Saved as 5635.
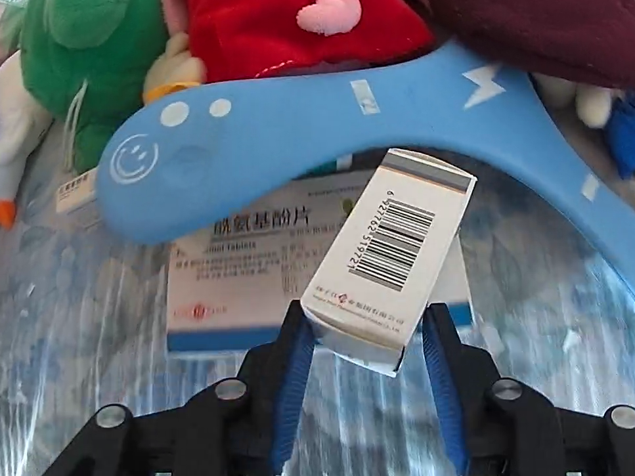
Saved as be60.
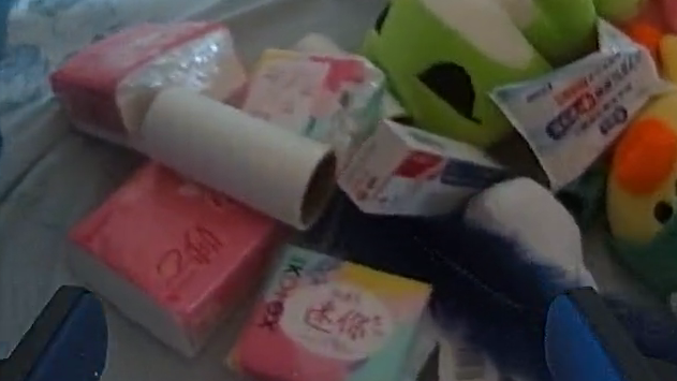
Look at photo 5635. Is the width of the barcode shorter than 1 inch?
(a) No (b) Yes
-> (b) Yes
